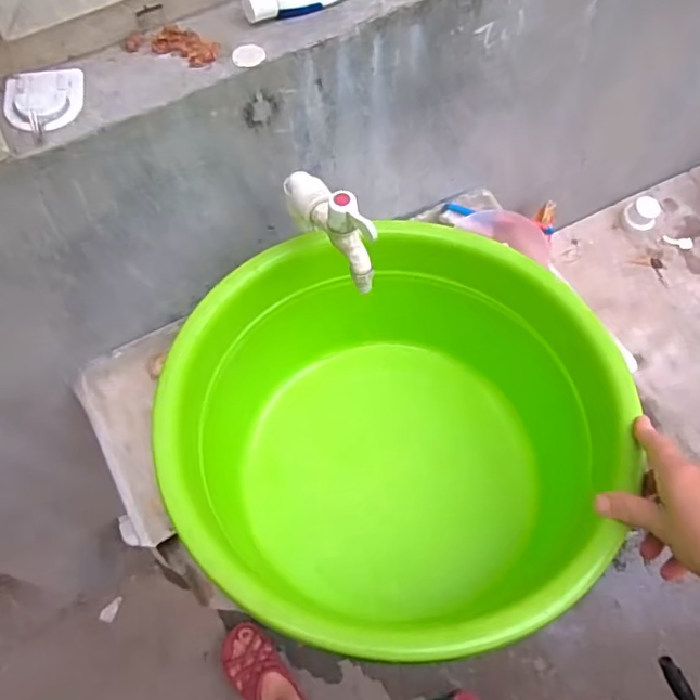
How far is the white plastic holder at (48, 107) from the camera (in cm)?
50.8
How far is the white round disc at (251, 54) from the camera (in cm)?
53.8
